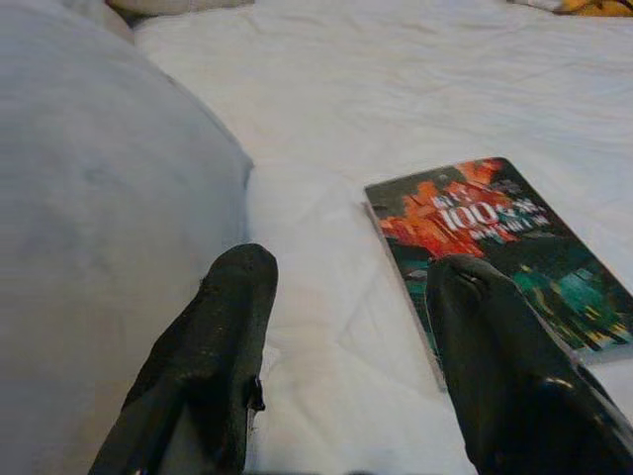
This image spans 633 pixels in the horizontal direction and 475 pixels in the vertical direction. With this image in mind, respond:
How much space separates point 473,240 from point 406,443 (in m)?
0.170

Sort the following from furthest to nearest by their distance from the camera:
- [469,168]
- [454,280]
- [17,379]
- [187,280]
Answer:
[469,168], [187,280], [17,379], [454,280]

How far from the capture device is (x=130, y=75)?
0.879 feet

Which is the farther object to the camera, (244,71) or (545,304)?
(244,71)

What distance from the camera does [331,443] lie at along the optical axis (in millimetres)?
251

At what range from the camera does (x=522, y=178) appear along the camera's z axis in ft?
1.247

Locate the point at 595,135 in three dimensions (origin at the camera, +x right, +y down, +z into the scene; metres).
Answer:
(0.318, -0.126, 0.464)

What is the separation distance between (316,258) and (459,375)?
278 mm

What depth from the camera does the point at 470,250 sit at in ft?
1.084

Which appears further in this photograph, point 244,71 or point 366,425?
point 244,71

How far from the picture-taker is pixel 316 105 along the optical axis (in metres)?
0.569

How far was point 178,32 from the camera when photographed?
34.05 inches

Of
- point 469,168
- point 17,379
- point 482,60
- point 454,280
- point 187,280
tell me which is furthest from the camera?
point 482,60

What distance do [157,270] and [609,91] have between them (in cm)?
61.1

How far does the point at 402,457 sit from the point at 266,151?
0.362m

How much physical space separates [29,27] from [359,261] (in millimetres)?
273

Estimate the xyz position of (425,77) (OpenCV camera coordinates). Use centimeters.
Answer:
(15.8, -24.8, 60.3)

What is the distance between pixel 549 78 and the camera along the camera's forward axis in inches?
22.36

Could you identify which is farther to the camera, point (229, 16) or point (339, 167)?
point (229, 16)

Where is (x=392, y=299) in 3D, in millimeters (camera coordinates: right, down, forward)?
(56, 44, 319)

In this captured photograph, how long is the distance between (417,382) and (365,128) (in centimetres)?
34.0

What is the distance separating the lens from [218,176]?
28.4cm

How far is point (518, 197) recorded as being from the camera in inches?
14.40
